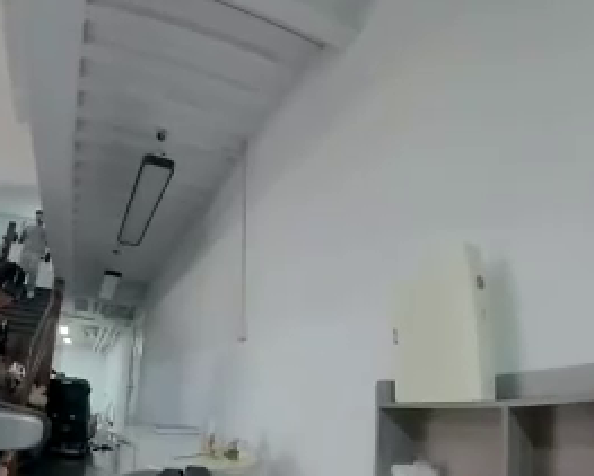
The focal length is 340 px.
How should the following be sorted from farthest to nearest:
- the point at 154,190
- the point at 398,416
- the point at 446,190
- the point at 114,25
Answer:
the point at 154,190
the point at 114,25
the point at 446,190
the point at 398,416

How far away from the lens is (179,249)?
3.470 metres

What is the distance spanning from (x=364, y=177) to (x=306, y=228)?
365mm

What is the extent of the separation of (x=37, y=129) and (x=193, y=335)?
1832 mm

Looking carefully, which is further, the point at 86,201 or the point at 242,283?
the point at 86,201

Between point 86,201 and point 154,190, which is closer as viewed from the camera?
point 154,190

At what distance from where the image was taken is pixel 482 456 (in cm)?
65.6

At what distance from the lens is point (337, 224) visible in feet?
4.368

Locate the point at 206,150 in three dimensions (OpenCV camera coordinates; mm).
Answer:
(-610, -637, 2364)

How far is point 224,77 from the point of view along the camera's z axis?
1.859 metres

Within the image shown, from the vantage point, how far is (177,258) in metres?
3.489

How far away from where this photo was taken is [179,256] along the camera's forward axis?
339.7cm

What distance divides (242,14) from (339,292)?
1.340 metres

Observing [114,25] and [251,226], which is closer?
[114,25]

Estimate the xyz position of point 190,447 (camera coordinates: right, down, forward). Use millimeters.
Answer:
(-376, 812, 1110)

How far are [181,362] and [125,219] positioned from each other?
4.185 feet

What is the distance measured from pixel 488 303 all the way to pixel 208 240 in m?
2.245

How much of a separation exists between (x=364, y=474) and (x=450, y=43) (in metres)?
1.302

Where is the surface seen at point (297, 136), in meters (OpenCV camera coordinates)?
(0.011, -0.513, 1.767)

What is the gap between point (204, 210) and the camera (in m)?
2.957

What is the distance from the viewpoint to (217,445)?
3.572 ft

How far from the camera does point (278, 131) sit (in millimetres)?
1968

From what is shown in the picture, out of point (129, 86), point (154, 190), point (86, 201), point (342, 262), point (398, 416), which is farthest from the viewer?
point (86, 201)
